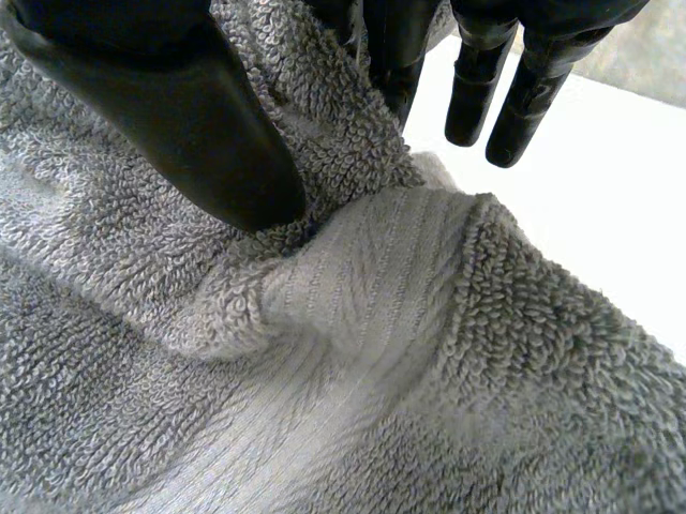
Which one is farther, camera-wise: the point at (581, 109) or the point at (673, 252)?
Answer:
The point at (581, 109)
As seen in the photo, which lies farther from the camera: the point at (636, 96) or the point at (579, 123)?
Answer:
The point at (636, 96)
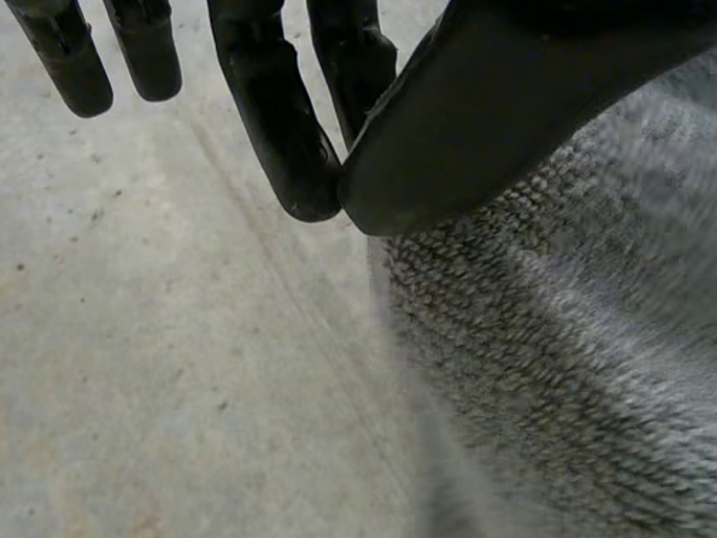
Which one is farther, camera-wise: the point at (81, 446) or the point at (36, 135)?
Answer:
The point at (36, 135)
As seen in the photo, which lies farther from the camera: the point at (91, 152) or the point at (66, 463)?
Answer:
The point at (91, 152)
